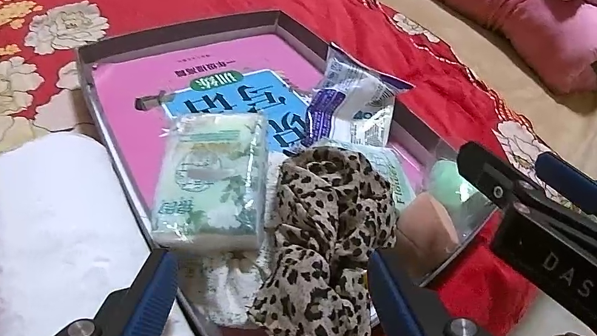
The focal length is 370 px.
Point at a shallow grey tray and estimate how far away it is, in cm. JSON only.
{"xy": [96, 57], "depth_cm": 30.0}
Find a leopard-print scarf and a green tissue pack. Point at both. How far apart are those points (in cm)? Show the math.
Leopard-print scarf: at (328, 250), depth ≈ 15.2 cm
Green tissue pack: at (213, 183), depth ≈ 17.9 cm
Offset across the image ≈ 5.9 cm
Depth offset = 17.9 − 15.2 = 2.7 cm
Total distance = √(offset across the image² + depth offset²) = √(5.9² + 2.7²) = 6.5 cm
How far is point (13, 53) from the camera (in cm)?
33.7
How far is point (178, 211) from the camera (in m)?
0.17
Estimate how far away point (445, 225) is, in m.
0.19
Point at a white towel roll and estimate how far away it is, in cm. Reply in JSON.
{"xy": [55, 231], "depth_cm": 13.2}
